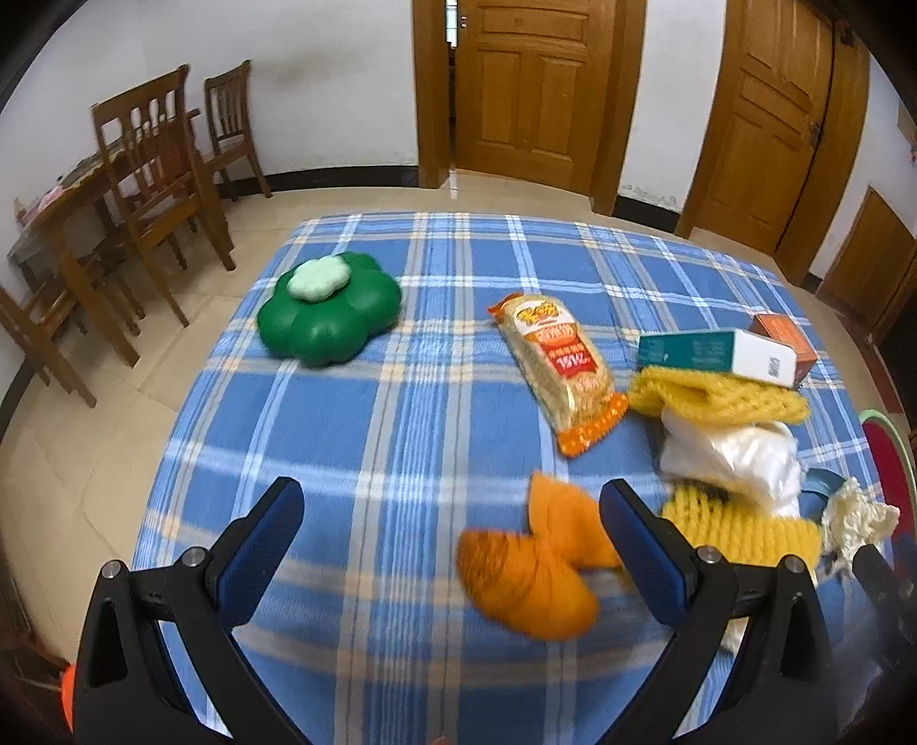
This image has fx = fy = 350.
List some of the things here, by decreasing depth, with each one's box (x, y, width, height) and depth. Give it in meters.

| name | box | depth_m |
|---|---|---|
| green flower-shaped object | [288, 256, 63, 47] | 0.192 |
| green flower-shaped object | [257, 252, 144, 115] | 0.187 |
| packaged snack | [488, 293, 139, 164] | 0.167 |
| yellow foam fruit net | [627, 366, 183, 59] | 0.118 |
| teal and white box | [637, 329, 160, 59] | 0.107 |

